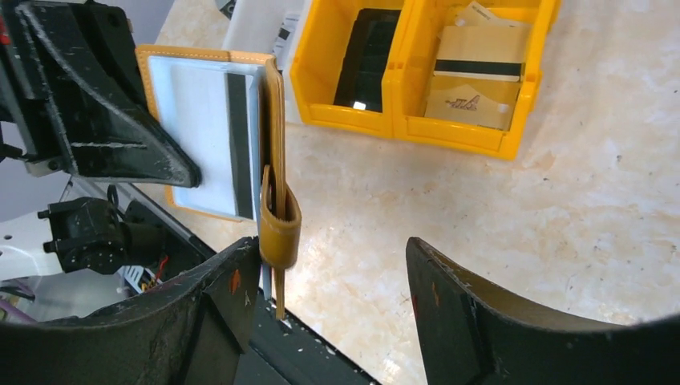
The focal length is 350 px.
**the depth at the point at 120,55?
(1) 16.9 in
(2) 8.2 in**
2

**What is the distance between the camera and the point at 287,256?
(1) 5.1 in
(2) 11.6 in
(3) 3.4 in
(4) 7.7 in**
1

**The point at 482,192 is it farther from camera than the point at 186,18?
(1) Yes
(2) No**
2

**how far the point at 186,18 from the point at 200,54
(1) 8.0 in
(2) 21.0 in
(3) 13.0 in**
2

